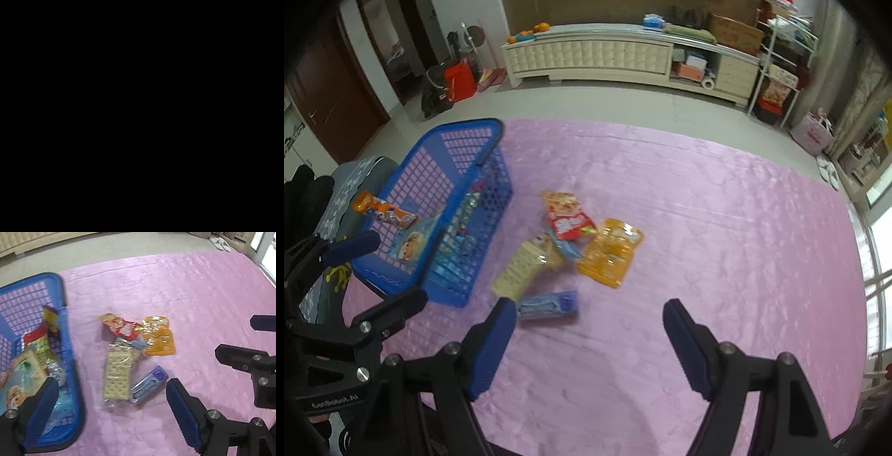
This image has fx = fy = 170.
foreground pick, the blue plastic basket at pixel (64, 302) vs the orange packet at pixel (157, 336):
the blue plastic basket
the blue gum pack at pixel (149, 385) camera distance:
0.274 m
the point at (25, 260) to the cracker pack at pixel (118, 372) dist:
1.467 m
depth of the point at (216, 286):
0.440 m
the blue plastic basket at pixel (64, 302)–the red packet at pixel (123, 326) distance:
0.139 m
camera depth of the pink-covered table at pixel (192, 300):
0.402 m
